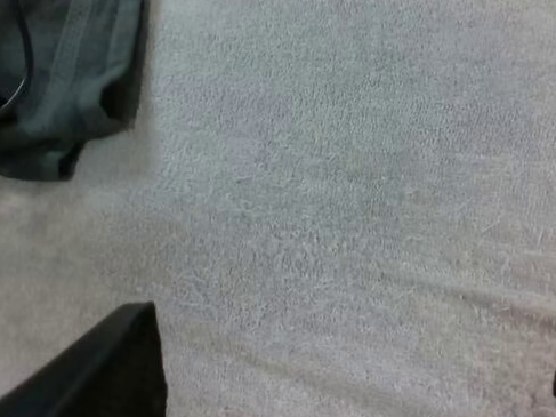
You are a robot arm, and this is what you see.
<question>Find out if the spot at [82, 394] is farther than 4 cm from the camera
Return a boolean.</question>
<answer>true</answer>
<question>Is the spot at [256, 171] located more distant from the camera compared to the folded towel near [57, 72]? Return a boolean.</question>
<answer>false</answer>
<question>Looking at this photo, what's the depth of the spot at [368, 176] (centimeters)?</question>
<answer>It's roughly 44.6 cm from the lens.</answer>
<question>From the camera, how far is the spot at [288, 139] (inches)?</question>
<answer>Depth: 18.9 in.</answer>
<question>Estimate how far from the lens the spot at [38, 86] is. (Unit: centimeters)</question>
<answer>That's 57.7 cm.</answer>
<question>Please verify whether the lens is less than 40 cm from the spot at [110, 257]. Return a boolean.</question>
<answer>false</answer>
